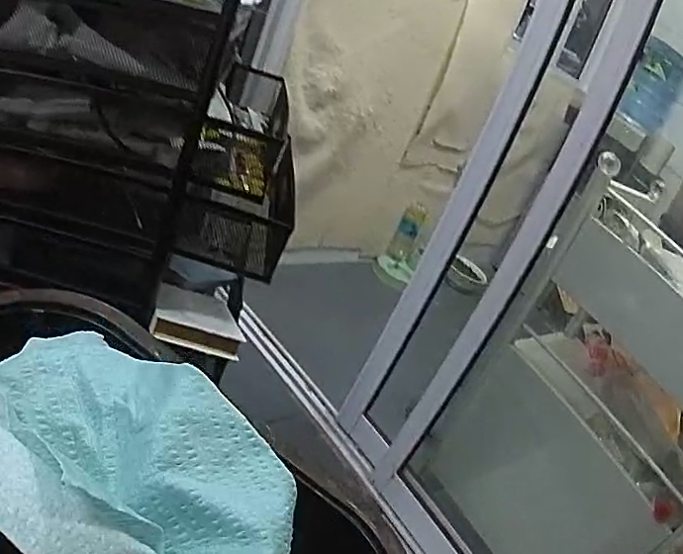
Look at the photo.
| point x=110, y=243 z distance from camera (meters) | 0.546 |
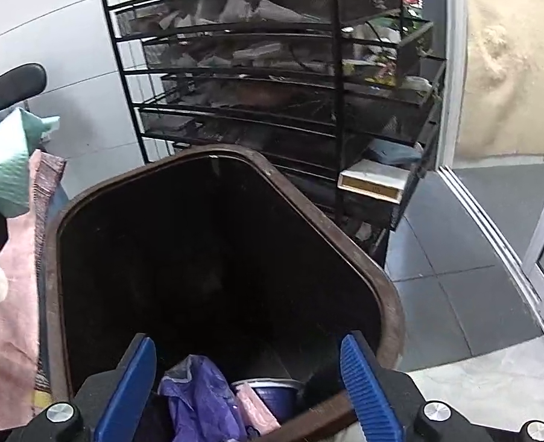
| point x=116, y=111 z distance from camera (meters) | 1.257 |
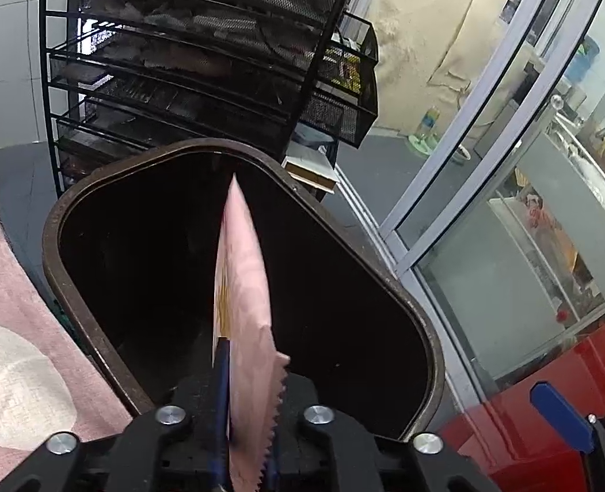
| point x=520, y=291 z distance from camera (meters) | 0.891 |
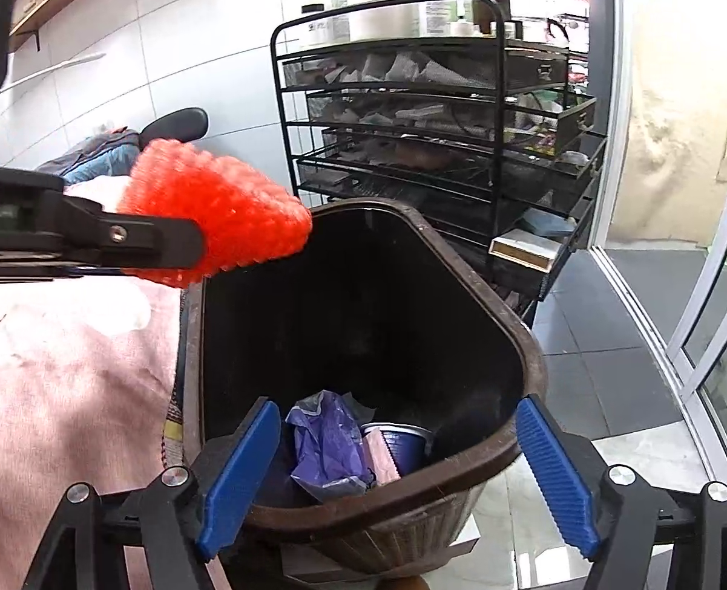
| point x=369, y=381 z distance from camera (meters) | 0.515 |
